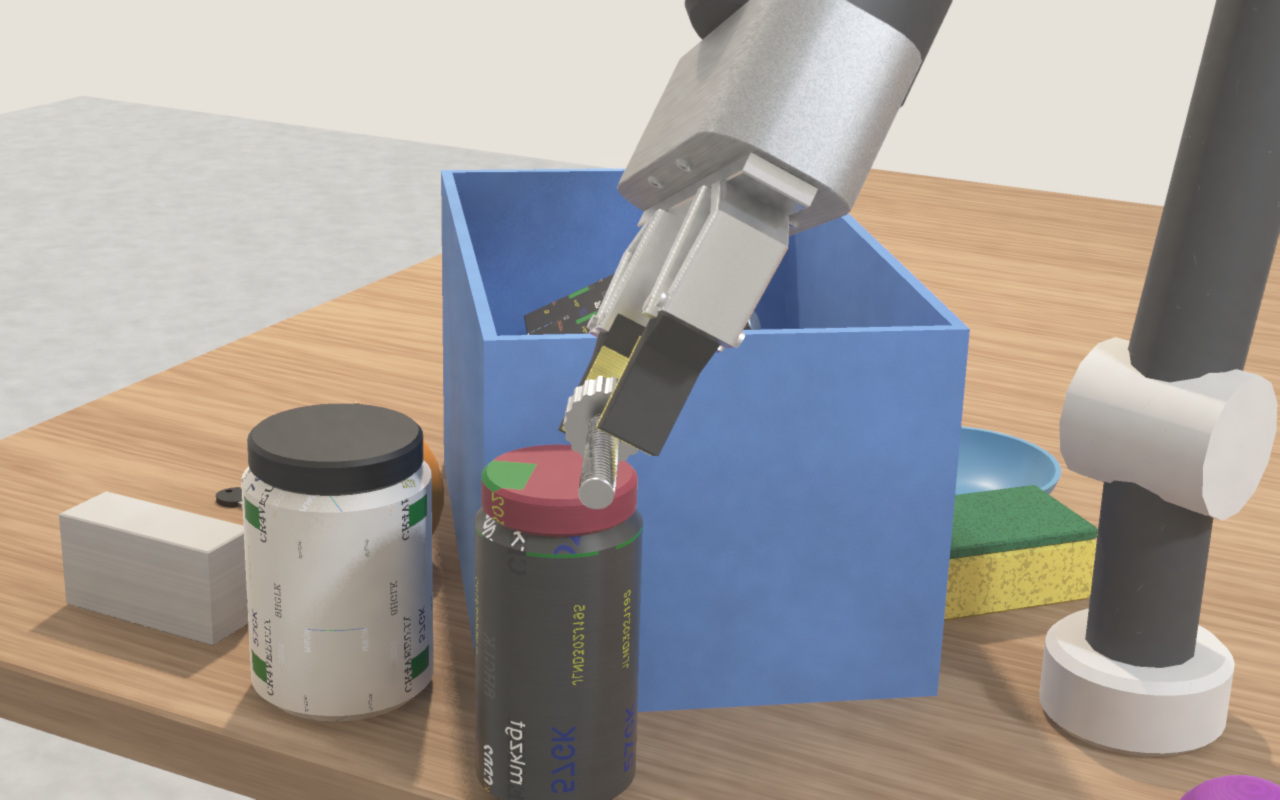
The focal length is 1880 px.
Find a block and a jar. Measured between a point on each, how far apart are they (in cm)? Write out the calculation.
Block: pixel (155, 566), depth ≈ 86.1 cm
Jar: pixel (555, 630), depth ≈ 70.0 cm
Offset in the image plane ≈ 19.0 cm
Depth offset = 86.1 - 70.0 = 16.1 cm
Distance = √(offset in the image plane² + depth offset²) = √(19.0² + 16.1²) = 24.9 cm
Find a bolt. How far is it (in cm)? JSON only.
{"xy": [594, 442], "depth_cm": 52.3}
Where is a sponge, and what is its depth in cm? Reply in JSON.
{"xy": [1016, 553], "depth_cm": 90.3}
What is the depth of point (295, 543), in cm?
76.6
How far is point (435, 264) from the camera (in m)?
1.47
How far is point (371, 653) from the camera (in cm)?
78.5
